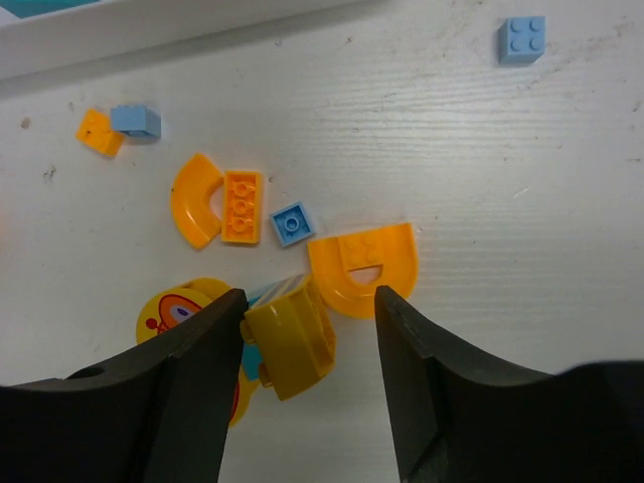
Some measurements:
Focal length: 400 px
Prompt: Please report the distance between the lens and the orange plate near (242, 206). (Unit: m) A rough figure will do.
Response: 0.18m

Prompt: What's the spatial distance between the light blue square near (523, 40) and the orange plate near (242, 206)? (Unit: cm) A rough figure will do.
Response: 14cm

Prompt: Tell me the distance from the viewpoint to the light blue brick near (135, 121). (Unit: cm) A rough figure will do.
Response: 17cm

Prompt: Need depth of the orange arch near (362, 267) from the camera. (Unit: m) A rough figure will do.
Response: 0.18m

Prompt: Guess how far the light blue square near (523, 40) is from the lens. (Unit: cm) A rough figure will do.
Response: 17cm

